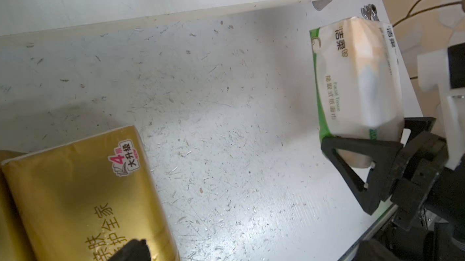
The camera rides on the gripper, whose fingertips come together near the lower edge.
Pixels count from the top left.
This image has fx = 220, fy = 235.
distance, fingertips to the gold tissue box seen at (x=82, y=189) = 5.4 inches.
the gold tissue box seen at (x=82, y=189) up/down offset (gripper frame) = 0.8 inches down.
